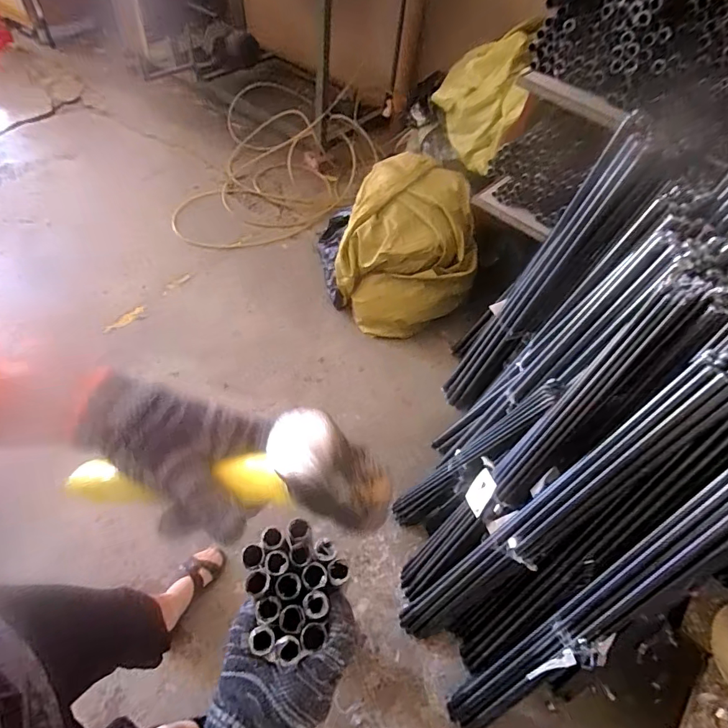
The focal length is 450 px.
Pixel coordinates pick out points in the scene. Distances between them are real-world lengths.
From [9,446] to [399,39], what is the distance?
91.17 inches

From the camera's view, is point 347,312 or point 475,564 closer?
point 475,564

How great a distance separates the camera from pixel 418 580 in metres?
1.113

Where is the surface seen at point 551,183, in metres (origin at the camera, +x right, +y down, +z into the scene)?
(0.509, -0.488, 1.239)

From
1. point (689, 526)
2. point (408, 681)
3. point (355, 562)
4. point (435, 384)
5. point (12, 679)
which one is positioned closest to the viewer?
point (12, 679)

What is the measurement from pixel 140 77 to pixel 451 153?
5.665 feet

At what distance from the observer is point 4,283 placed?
171.3 centimetres

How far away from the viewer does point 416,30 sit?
2.211m

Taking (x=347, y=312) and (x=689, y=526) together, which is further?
(x=347, y=312)

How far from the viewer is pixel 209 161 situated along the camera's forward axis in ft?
6.799

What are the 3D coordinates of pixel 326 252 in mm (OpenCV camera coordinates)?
(-143, -419, 1714)

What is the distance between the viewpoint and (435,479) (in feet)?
3.839

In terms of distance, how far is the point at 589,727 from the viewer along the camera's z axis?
1.032m

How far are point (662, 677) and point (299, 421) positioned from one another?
50.32 inches

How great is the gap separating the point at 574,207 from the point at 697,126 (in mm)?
267

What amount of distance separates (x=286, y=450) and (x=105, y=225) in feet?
6.484

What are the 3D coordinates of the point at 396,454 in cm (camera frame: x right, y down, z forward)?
(10.2, 28.2, 141.1)

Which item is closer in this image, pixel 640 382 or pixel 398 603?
pixel 640 382

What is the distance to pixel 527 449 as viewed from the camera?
954mm

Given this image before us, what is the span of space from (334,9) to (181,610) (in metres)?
2.442

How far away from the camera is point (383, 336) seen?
63.47 inches

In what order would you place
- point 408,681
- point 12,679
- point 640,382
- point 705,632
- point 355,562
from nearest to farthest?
point 12,679 < point 640,382 < point 705,632 < point 408,681 < point 355,562

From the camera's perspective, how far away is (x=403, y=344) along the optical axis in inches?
63.65
